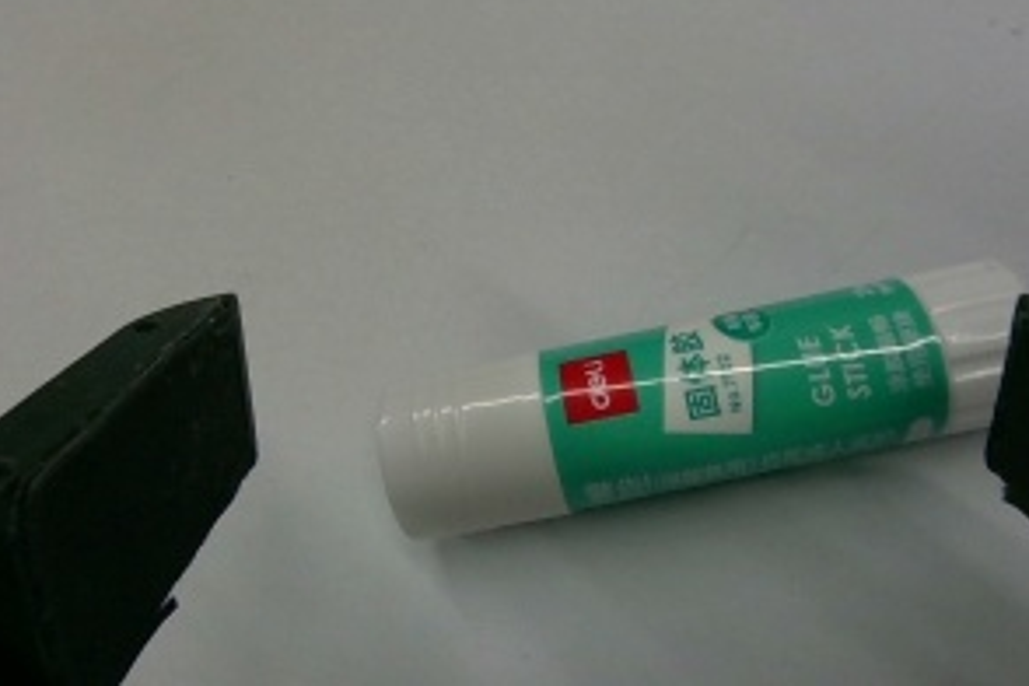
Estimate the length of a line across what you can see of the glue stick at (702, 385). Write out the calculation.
Physical span ≈ 2.4 cm
Endpoints: (690, 323), (722, 481)
Span in the image = √((722 - 690)² + (481 - 323)²) = 161 px
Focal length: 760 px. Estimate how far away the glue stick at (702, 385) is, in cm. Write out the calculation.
Depth = focal length × physical span / span in the image = 760 × 2.4 / 161 = 11.3 cm
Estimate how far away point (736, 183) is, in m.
0.16
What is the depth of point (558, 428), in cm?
11.1
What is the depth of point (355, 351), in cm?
15.3
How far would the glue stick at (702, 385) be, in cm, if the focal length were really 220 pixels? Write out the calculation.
Depth = focal length × physical span / span in the image = 220 × 2.4 / 161 = 3.3 cm
